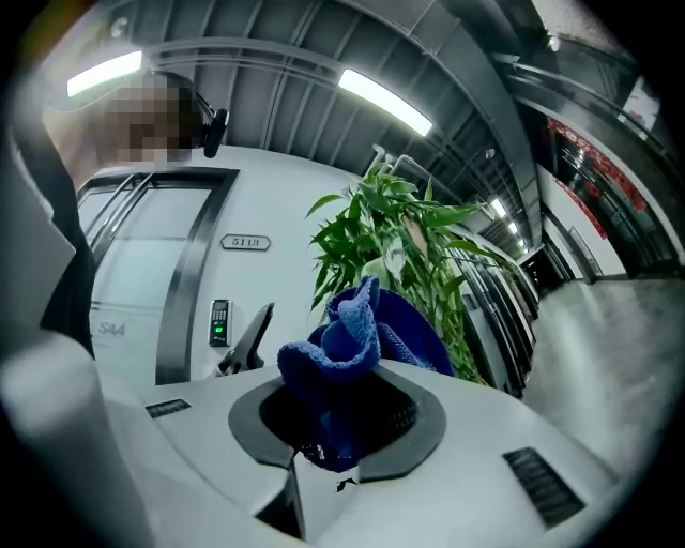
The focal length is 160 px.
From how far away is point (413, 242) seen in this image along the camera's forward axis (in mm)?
356

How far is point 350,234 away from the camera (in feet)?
1.822

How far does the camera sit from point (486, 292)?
190.8 centimetres

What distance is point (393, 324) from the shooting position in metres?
0.113

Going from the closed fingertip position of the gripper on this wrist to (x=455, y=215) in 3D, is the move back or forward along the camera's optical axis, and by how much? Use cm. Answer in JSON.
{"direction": "forward", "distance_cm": 24.2}

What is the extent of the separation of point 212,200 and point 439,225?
3.952 feet

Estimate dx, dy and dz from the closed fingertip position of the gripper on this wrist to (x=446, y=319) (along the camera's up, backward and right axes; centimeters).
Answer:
(-6.9, -26.7, 27.9)

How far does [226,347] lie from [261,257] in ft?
1.494

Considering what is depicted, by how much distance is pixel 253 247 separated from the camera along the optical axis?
0.785 metres

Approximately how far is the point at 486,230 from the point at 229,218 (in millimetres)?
5146

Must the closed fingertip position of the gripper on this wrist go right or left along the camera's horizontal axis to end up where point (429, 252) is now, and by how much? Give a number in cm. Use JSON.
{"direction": "right", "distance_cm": 20.1}

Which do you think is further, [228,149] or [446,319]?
[228,149]

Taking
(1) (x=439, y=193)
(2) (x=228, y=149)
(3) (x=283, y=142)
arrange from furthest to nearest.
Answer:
(1) (x=439, y=193) → (3) (x=283, y=142) → (2) (x=228, y=149)

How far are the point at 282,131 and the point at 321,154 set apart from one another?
55.5 centimetres

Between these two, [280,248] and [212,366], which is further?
[280,248]

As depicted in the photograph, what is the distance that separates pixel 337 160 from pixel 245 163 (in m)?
1.143

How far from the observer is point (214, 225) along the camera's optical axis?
737 millimetres

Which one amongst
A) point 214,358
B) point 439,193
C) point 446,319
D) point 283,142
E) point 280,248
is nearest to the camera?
point 446,319

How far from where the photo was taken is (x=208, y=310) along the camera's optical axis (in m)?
0.541

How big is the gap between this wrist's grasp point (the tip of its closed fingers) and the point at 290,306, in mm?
644

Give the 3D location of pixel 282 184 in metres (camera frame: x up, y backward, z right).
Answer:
(0.745, -1.214, -0.514)

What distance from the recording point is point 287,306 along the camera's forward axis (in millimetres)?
694

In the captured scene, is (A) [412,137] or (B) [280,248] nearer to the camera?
(B) [280,248]

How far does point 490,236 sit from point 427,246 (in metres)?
5.223

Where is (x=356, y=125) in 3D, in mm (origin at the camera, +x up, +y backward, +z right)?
(1739, -1513, 163)

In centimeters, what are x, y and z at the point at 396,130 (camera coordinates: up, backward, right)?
(181.1, -159.3, 67.5)

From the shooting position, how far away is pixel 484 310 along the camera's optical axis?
64.58 inches
